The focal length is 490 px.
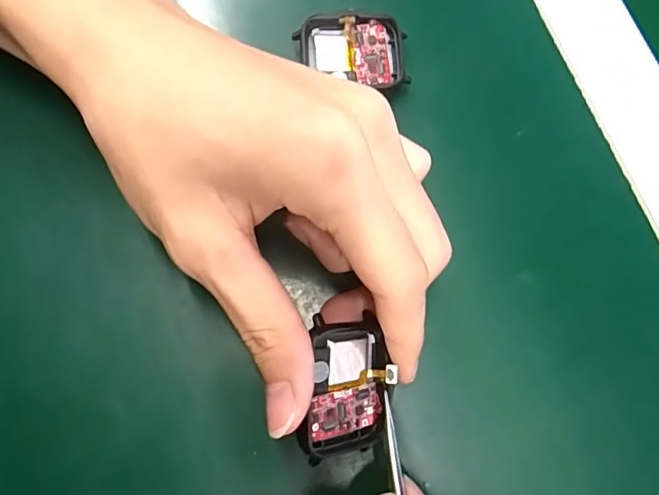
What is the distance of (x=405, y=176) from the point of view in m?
0.154

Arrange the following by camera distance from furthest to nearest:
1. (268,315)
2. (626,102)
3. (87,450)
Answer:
(626,102) → (87,450) → (268,315)

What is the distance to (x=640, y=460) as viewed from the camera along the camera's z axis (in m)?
0.190

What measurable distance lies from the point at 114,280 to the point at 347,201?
11.1cm

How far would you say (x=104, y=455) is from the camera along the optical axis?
0.179 m

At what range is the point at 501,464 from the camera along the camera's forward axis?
185 mm

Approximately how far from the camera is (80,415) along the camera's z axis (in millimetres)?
183

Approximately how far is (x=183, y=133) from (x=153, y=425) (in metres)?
0.110

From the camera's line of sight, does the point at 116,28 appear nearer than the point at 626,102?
Yes

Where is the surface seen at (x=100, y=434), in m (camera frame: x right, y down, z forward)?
(-0.084, 0.069, 0.181)

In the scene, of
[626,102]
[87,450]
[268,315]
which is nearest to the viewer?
[268,315]

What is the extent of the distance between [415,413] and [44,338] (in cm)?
14.4

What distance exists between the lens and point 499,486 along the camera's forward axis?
18.2cm

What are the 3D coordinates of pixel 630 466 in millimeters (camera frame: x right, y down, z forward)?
(114, 83, 188)

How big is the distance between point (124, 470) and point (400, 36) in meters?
0.204

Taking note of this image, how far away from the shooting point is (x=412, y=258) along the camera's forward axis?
0.148 meters

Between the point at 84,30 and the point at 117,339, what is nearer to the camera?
the point at 84,30

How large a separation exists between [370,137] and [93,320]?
0.421 feet

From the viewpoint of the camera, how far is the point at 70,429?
18.1cm

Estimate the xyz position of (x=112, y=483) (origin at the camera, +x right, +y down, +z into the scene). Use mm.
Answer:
(-78, 84, 176)

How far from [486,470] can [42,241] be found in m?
0.193

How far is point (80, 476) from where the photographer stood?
0.579ft
